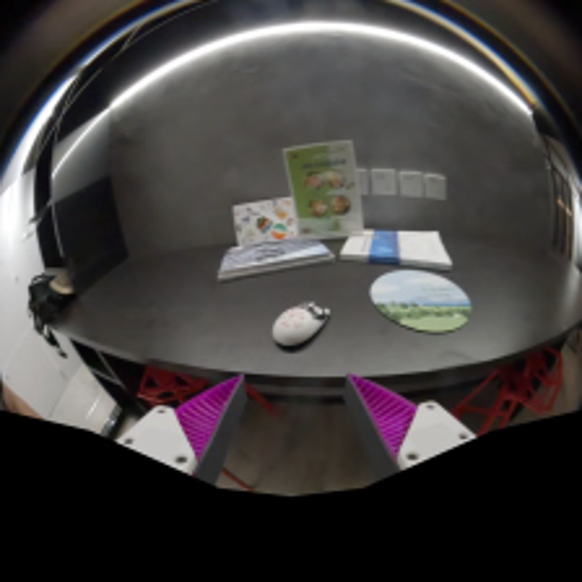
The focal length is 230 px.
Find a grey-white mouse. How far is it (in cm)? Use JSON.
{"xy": [300, 323], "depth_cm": 33.4}
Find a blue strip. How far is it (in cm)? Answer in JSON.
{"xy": [396, 250], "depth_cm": 55.8}
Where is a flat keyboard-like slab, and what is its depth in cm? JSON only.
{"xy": [274, 258], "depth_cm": 62.2}
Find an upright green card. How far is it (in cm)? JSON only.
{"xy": [323, 188], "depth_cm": 65.0}
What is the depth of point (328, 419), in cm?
123.6
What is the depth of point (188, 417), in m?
0.095
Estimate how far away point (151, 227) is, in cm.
87.6
